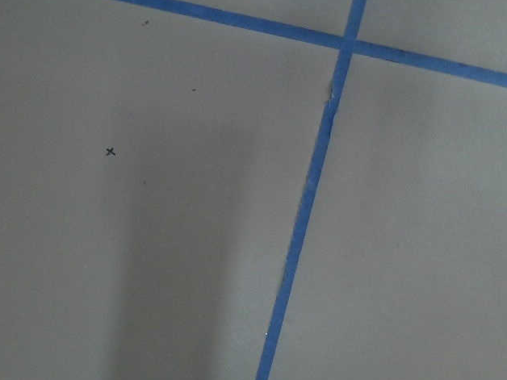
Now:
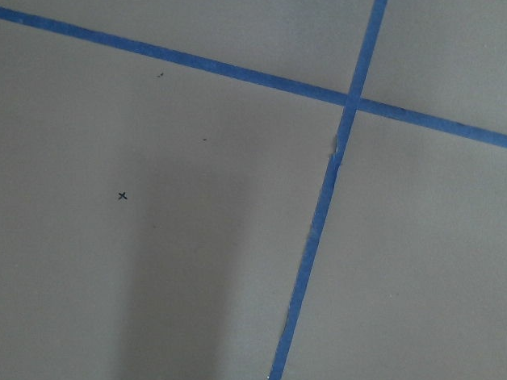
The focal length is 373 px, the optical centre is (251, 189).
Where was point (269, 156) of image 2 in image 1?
[261, 105]
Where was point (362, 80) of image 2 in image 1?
[358, 20]
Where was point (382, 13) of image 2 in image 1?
out of view
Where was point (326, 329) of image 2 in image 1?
[325, 283]
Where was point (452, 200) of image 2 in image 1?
[454, 145]
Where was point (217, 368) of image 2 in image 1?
[214, 325]
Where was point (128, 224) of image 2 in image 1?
[118, 181]
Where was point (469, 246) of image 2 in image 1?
[472, 193]
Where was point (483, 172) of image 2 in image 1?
[486, 115]
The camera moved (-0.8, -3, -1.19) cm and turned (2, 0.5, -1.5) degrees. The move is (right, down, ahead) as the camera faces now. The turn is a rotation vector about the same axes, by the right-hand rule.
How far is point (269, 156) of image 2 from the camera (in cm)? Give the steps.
In image 1: (261, 105)
Lens distortion: small
Without the rotation = (261, 105) rotated by (-2, -0.5, 1.5) degrees = (260, 119)
Disparity in y = 119 - 156 = -37 px
Pixels from centre = 119 - 189 = -70 px
Depth = (focal length · move down - pixels from centre · move ahead) / disparity = (373 · (-3) - (-70) · (-1.19)) / (-37) = (-1119 - 83.3) / (-37) = -1202.3 / (-37) = 32.5 cm
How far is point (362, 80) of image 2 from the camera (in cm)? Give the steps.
In image 1: (358, 20)
Lens distortion: small
Without the rotation = (358, 20) rotated by (-2, -0.5, 1.5) degrees = (357, 39)
Disparity in y = 39 - 80 = -41 px
Pixels from centre = 39 - 189 = -150 px
Depth = (focal length · move down - pixels from centre · move ahead) / disparity = (373 · (-3) - (-150) · (-1.19)) / (-41) = (-1119 - 178.5) / (-41) = -1297.5 / (-41) = 31.6 cm
